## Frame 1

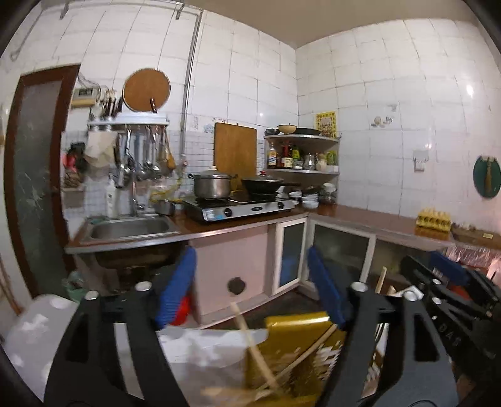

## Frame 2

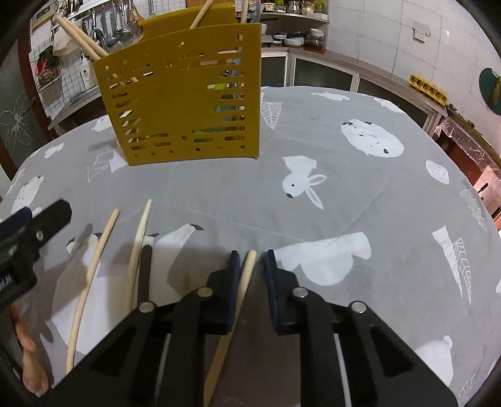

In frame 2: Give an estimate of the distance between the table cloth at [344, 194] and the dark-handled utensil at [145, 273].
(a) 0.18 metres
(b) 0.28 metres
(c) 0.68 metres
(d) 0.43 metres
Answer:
(a) 0.18 metres
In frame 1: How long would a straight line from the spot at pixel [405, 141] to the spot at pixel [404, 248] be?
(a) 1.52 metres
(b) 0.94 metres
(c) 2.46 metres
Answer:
(b) 0.94 metres
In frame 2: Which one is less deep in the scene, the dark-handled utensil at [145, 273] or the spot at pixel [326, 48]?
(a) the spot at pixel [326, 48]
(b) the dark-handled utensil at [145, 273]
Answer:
(b) the dark-handled utensil at [145, 273]
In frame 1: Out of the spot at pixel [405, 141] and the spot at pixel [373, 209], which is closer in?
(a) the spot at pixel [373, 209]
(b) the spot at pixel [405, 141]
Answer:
(b) the spot at pixel [405, 141]
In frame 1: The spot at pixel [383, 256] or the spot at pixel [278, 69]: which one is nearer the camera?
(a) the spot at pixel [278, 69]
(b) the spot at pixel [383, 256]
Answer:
(b) the spot at pixel [383, 256]
